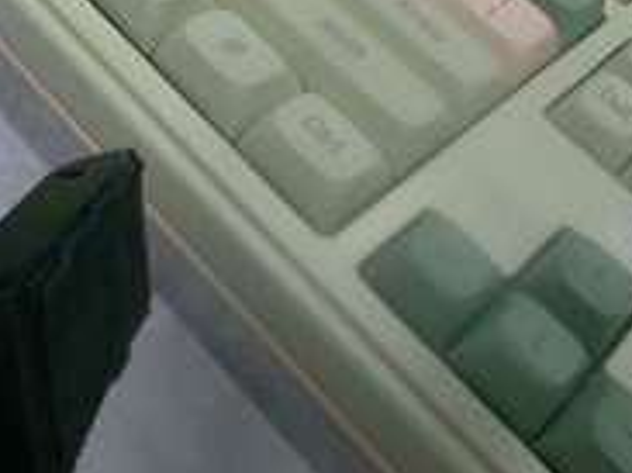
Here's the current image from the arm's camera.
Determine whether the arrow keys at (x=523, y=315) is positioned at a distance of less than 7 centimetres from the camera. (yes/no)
no
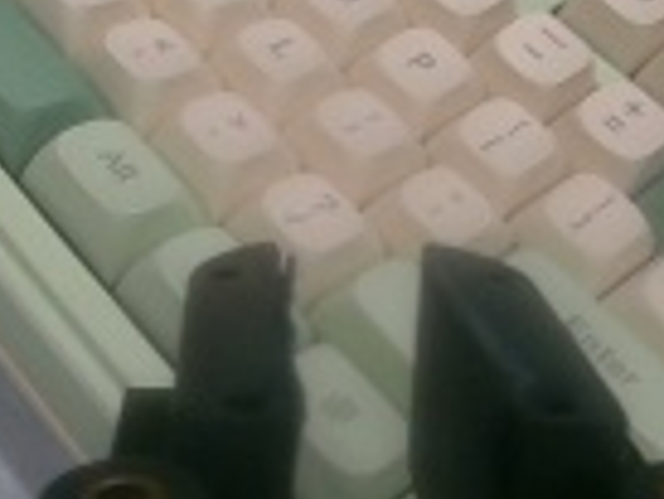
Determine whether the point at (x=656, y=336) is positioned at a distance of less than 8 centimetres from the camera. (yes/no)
no
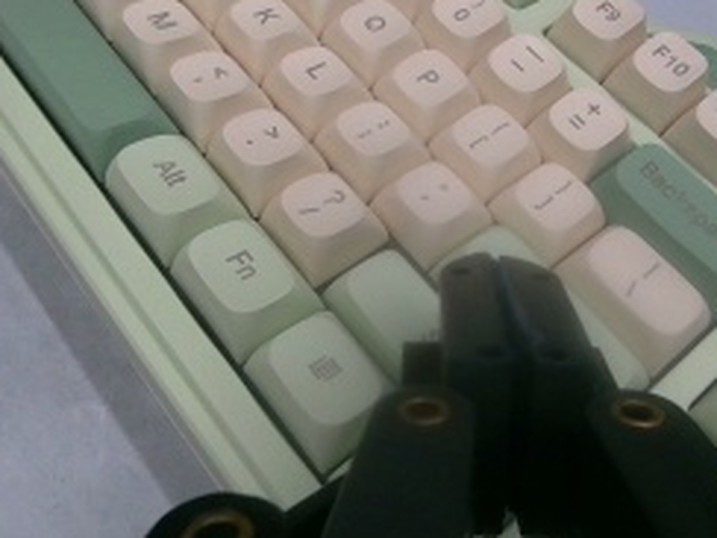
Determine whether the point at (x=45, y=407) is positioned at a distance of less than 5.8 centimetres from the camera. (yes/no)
no
